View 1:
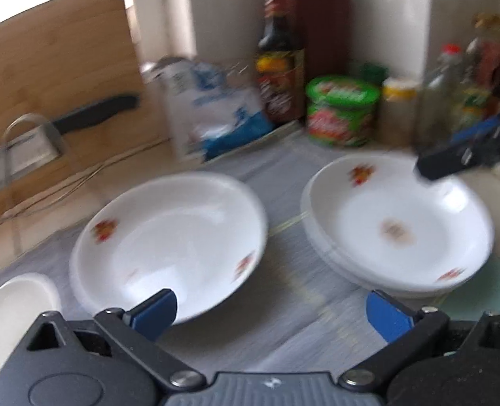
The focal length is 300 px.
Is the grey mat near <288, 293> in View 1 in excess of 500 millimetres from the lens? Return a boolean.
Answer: False
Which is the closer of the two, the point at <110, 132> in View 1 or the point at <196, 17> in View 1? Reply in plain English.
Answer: Going with the point at <110, 132> in View 1.
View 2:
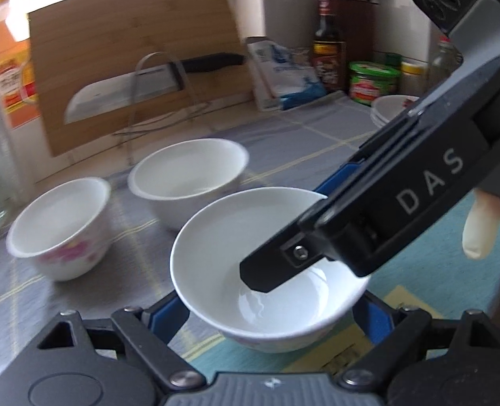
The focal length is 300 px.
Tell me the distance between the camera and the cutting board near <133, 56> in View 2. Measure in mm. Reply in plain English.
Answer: That's 388 millimetres.
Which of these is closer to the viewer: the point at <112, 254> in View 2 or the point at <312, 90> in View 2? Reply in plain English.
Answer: The point at <112, 254> in View 2 is the nearer one.
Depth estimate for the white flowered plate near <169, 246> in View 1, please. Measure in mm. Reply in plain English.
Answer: It's roughly 278 millimetres from the lens.
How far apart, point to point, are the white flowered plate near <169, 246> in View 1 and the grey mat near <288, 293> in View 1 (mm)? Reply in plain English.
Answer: Somewhere around 123 millimetres.
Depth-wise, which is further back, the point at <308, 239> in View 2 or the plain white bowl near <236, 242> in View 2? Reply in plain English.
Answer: The plain white bowl near <236, 242> in View 2 is deeper.
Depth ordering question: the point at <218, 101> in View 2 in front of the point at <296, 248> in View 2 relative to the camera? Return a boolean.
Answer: False
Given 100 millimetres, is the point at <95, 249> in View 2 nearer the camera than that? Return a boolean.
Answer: False
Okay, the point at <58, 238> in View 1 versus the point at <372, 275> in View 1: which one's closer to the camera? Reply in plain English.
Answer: Looks like the point at <372, 275> in View 1.
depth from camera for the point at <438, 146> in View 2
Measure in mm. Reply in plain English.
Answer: Somewhere near 59 millimetres.
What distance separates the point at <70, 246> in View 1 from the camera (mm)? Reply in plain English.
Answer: I'd say 291 millimetres.
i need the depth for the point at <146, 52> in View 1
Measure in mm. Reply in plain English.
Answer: I'd say 466 millimetres.
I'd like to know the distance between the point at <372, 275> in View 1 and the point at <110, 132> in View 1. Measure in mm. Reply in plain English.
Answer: approx 326 millimetres
